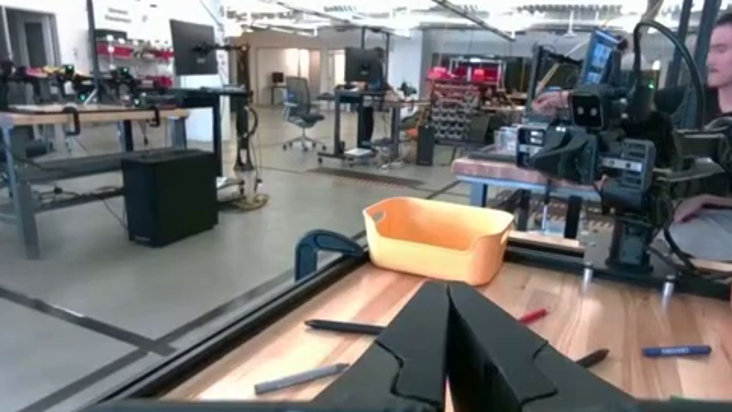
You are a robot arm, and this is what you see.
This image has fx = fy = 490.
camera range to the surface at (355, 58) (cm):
504.3
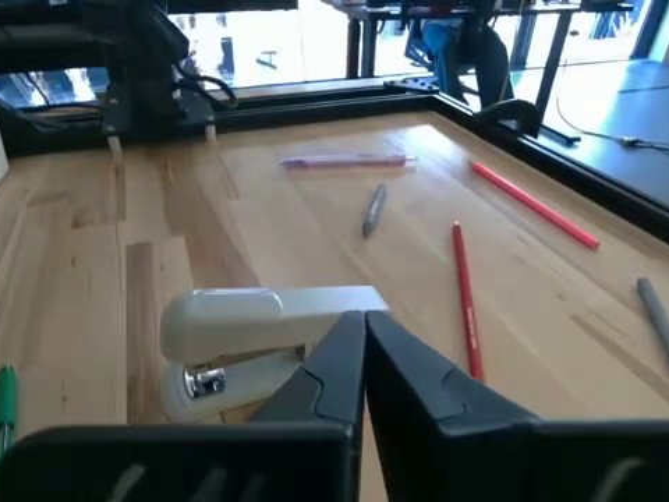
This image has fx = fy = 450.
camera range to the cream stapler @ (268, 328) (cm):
21.7
